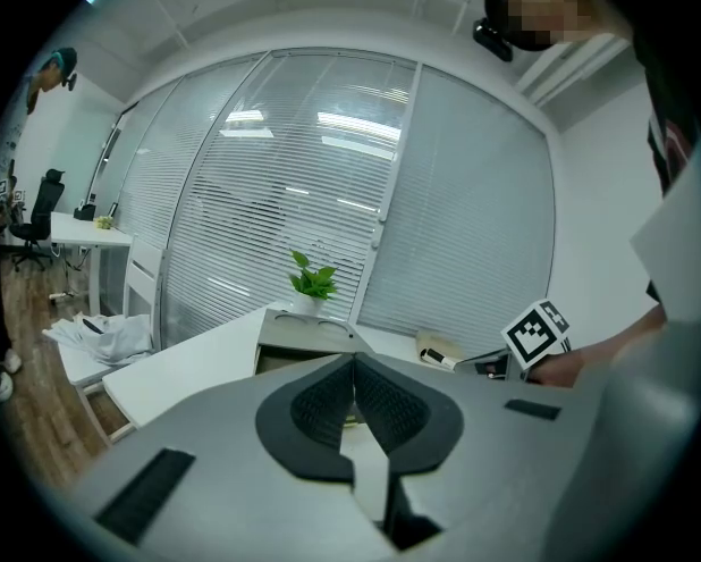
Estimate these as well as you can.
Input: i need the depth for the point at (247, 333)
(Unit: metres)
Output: 0.36m
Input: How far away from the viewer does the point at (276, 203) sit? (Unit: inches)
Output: 26in
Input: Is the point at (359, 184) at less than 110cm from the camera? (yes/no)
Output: Yes
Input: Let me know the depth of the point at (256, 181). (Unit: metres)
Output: 0.66m
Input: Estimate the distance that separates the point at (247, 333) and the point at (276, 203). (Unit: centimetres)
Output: 55cm
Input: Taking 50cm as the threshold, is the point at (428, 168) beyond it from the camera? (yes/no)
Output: Yes
